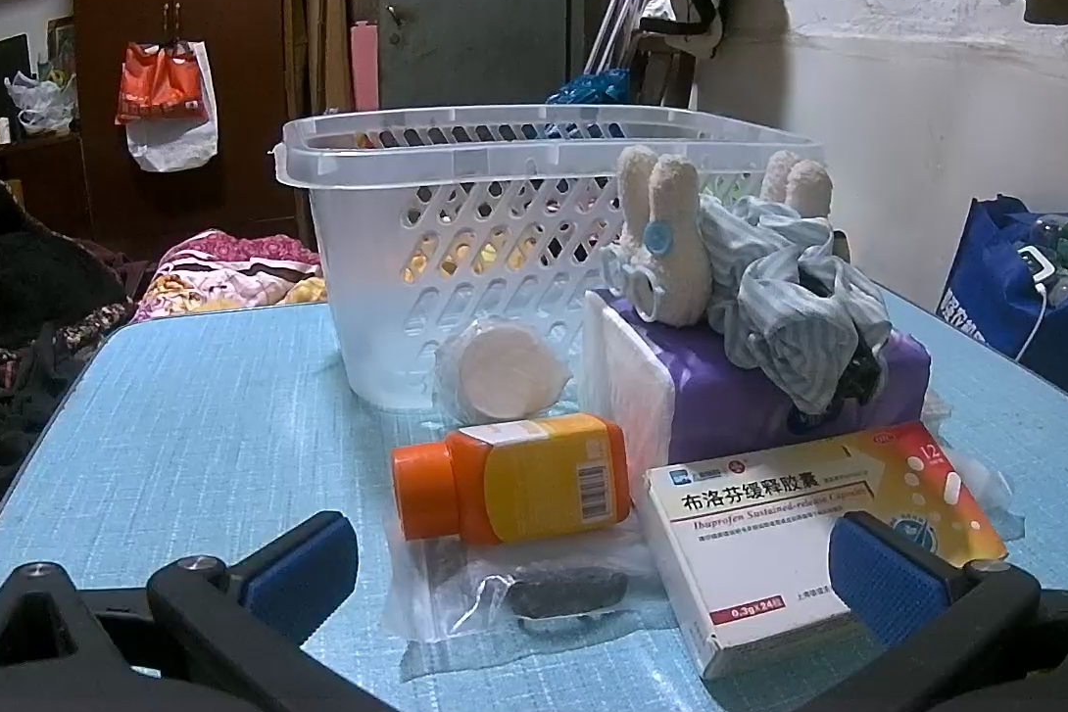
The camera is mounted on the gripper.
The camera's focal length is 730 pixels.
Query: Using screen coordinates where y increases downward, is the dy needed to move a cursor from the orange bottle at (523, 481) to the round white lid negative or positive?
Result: negative
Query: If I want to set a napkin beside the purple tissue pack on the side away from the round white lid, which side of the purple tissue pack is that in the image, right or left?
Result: right
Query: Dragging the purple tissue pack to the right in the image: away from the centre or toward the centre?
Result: away from the centre
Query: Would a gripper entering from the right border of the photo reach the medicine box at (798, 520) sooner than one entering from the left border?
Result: yes
